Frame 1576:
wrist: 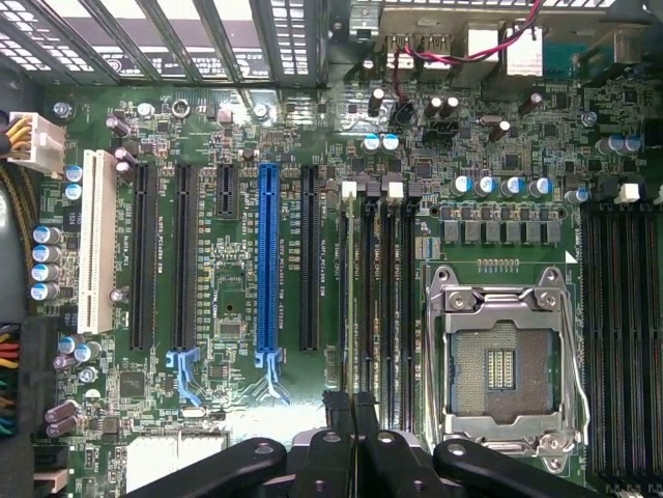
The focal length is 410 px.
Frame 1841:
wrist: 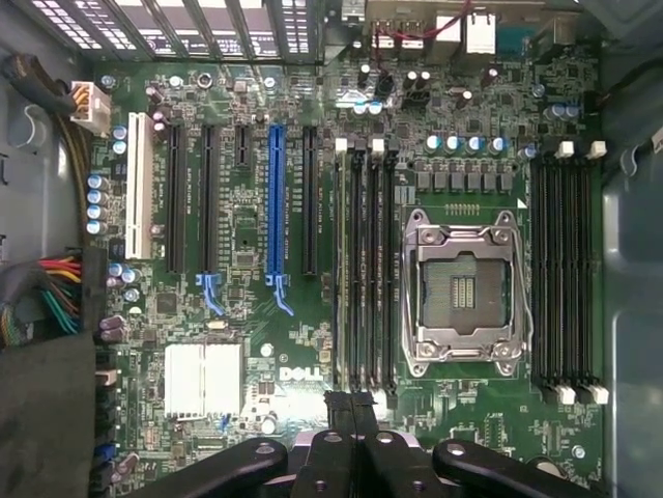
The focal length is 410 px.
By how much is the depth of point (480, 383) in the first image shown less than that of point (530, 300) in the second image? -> 0.054 m
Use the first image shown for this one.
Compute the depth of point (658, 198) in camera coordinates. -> 0.198 m
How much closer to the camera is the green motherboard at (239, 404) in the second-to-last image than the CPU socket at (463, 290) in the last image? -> 0.052 m
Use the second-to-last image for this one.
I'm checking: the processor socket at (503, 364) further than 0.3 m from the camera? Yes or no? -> no
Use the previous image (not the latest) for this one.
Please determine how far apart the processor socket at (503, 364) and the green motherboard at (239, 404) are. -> 0.133 m
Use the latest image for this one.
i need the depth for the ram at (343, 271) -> 0.253 m
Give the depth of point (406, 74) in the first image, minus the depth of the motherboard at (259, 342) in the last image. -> -0.048 m
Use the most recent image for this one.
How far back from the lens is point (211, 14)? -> 0.210 m
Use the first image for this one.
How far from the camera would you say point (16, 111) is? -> 0.196 m
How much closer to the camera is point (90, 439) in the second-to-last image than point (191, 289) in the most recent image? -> 0.053 m
